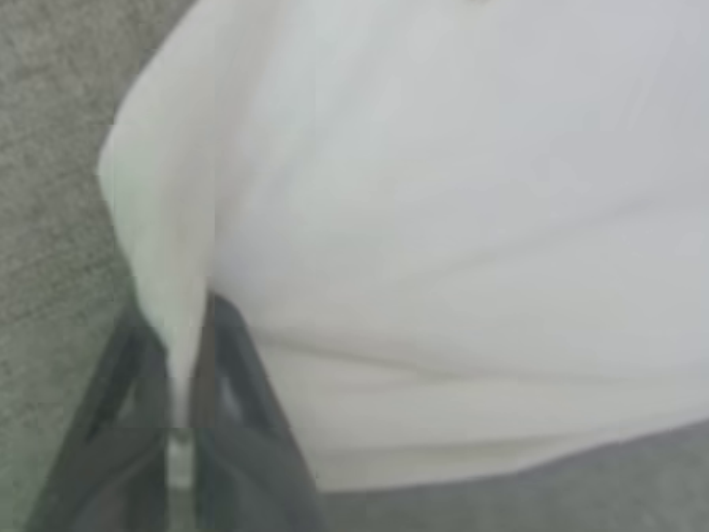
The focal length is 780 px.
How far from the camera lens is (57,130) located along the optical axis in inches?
3.54

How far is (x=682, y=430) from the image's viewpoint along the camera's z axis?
0.109m

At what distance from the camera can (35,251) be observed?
0.089 meters

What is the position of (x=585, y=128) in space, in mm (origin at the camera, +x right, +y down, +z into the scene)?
(29, -18, 105)

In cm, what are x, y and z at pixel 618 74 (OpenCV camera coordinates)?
(3.4, -2.5, 10.7)

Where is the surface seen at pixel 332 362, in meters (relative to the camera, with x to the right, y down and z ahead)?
(-0.003, 0.012, 0.098)

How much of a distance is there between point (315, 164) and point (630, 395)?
0.051m

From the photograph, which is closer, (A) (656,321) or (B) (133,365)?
(B) (133,365)

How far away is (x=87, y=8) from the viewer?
0.091m

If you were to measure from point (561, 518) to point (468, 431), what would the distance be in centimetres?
1.7

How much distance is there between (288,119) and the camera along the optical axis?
9.6 cm

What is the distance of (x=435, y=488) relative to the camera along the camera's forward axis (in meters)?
0.102

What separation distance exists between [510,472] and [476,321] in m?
0.020

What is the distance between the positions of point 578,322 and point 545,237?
12mm

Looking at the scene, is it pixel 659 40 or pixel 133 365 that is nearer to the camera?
pixel 133 365

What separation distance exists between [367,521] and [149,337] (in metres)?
0.037

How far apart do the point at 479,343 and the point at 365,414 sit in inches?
0.66

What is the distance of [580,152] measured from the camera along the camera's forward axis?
105 mm

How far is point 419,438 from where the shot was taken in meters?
0.101

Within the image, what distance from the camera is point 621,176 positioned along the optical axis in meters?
0.106
